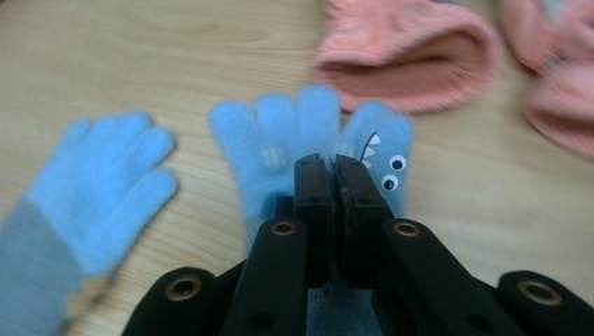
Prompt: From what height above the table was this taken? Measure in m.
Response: 0.151

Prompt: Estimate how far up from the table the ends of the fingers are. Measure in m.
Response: 0.049

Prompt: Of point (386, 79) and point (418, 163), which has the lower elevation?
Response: point (418, 163)

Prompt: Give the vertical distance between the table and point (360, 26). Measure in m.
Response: 0.043

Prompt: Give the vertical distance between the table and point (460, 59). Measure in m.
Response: 0.031

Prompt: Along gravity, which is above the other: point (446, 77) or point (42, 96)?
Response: point (446, 77)

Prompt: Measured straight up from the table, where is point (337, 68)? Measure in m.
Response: 0.031

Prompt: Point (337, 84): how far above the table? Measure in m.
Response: 0.021

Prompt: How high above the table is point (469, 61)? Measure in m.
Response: 0.031

